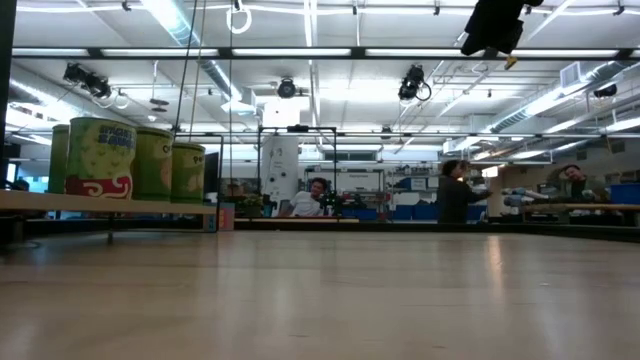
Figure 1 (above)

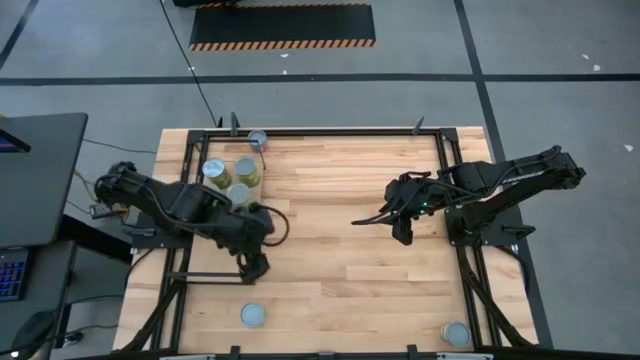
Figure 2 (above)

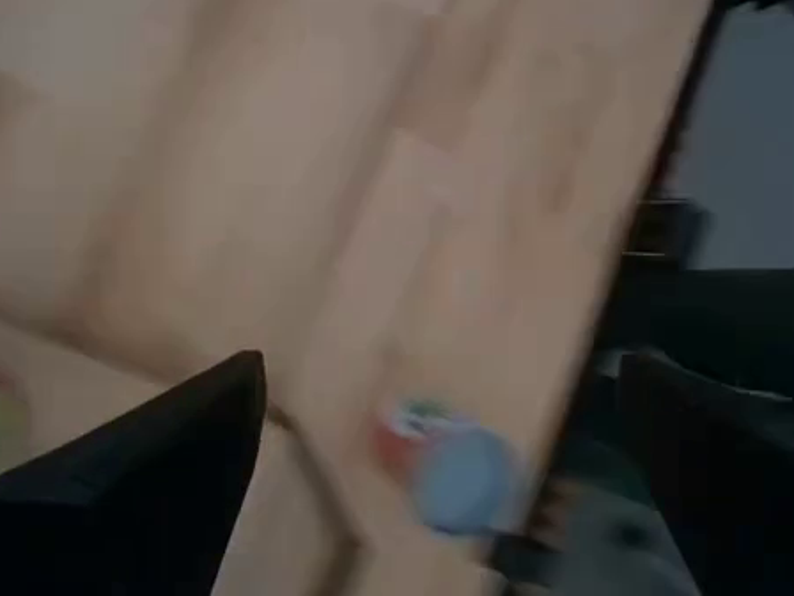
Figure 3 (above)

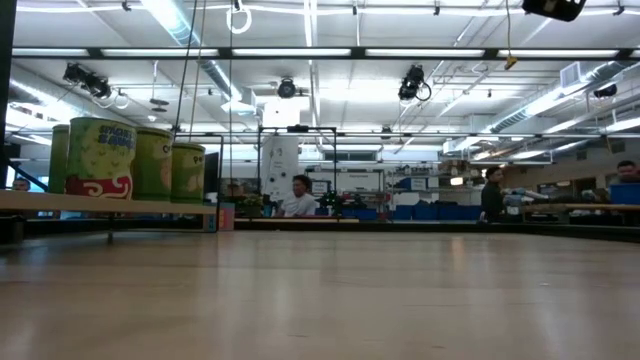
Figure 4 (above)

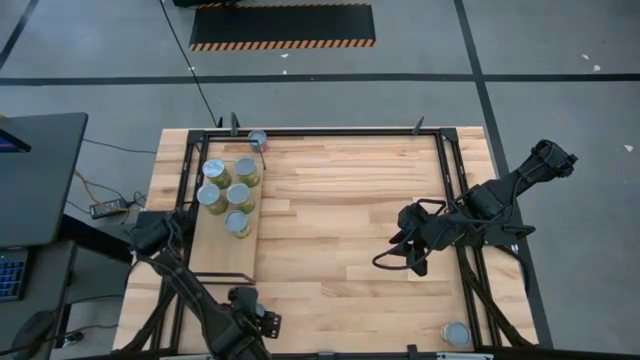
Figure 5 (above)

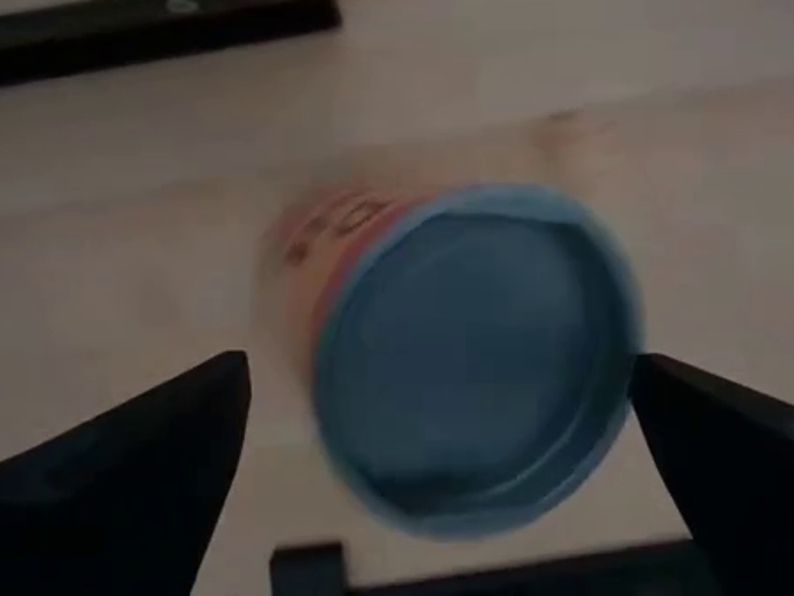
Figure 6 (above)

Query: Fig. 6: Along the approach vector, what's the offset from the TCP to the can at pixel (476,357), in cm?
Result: 0.6 centimetres
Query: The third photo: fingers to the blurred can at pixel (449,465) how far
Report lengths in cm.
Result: 22.8 centimetres
